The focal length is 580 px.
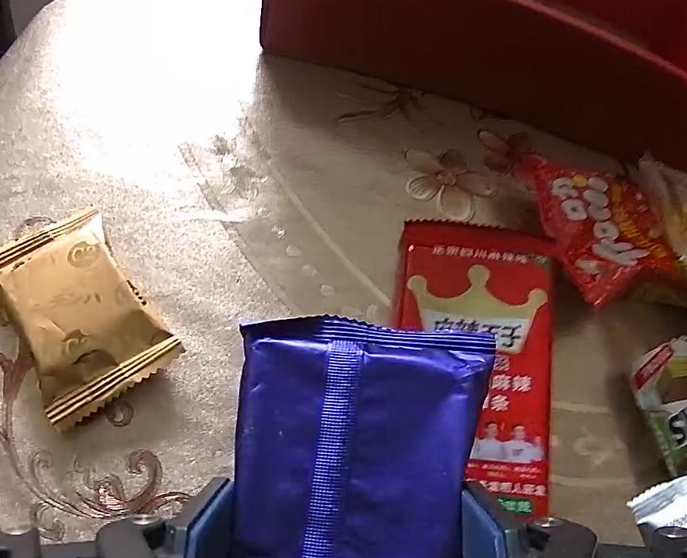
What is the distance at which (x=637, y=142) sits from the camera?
269 mm

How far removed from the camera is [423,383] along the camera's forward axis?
14.6cm

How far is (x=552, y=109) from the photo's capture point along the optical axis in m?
0.266

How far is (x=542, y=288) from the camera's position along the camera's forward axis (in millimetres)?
202

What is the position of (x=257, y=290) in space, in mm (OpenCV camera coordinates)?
(-31, 4, 207)

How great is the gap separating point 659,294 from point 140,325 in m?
0.220

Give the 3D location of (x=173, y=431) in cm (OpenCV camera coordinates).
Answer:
(-5.4, 4.8, 17.6)

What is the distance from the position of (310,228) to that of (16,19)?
1.260 feet

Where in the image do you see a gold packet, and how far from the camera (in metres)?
(76,314), 0.178 metres

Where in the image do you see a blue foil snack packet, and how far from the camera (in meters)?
(353,454), 0.137 meters

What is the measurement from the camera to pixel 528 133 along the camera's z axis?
284mm

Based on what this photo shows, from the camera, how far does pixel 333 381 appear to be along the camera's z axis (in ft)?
0.479

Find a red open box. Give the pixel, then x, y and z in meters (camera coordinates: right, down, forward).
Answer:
(497,24), at (0.067, -0.115, 0.235)

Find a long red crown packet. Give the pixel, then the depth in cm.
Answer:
(526, 394), 17.8 cm

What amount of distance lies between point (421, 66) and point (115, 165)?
0.148 meters

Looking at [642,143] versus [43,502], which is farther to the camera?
[642,143]

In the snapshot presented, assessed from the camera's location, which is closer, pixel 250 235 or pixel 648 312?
pixel 250 235

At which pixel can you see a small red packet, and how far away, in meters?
(599, 227), 0.242 meters

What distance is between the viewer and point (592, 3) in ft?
1.208

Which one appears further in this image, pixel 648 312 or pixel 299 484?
pixel 648 312

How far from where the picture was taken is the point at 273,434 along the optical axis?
14.0 cm

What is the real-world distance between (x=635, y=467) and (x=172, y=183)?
21.8cm
